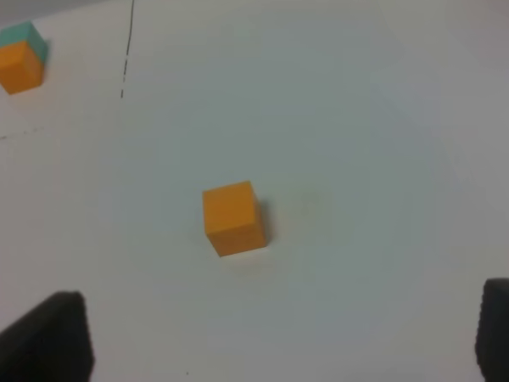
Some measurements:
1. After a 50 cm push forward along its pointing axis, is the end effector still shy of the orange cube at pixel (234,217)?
No
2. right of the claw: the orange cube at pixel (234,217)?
No
